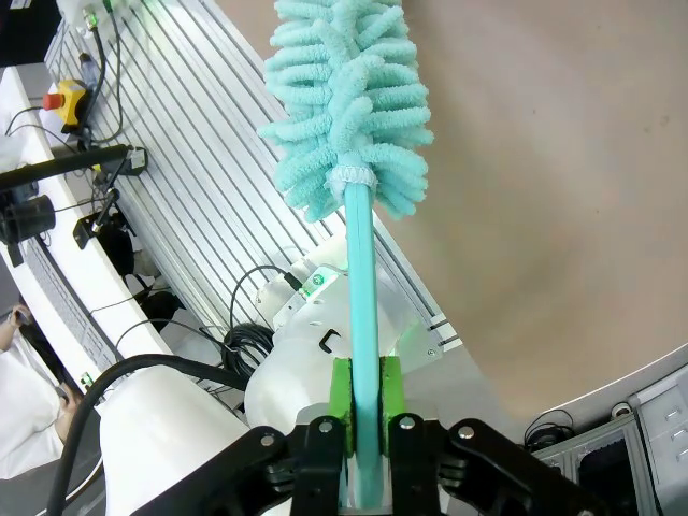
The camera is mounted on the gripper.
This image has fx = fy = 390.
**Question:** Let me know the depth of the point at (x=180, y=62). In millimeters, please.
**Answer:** 543

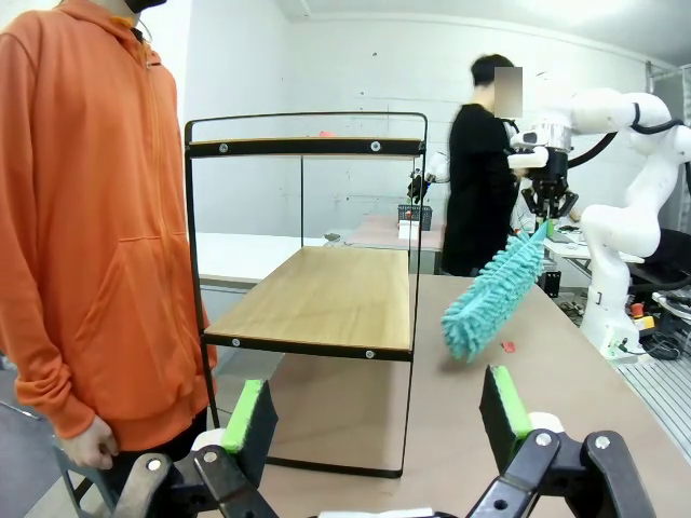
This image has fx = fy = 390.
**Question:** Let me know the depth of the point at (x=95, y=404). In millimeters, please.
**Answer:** 436

